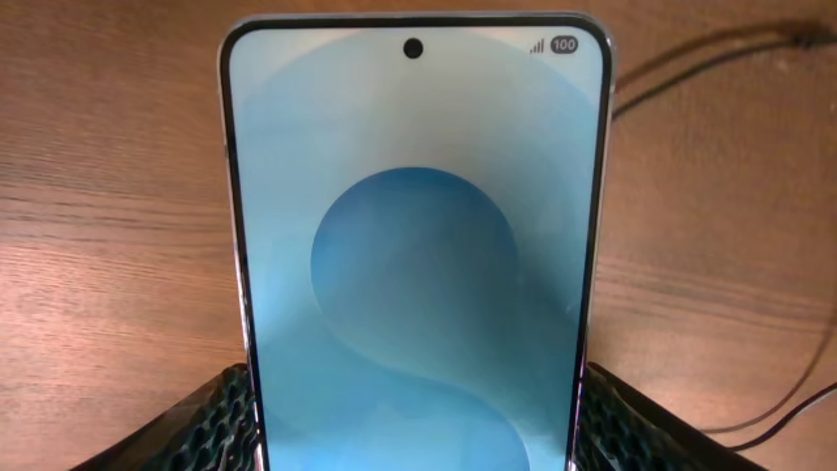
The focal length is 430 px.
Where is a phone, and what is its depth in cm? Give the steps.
Pixel: (416, 123)
Endpoints: (236, 242), (594, 242)
Size in the image = 594 - 236 = 358 px
Real size ≈ 7.0 cm
Depth = focal length * real size / size in the image = 430 * 7.0 / 358 = 8.4 cm
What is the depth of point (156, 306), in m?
0.258
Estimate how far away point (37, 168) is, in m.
0.223
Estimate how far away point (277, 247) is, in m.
0.082
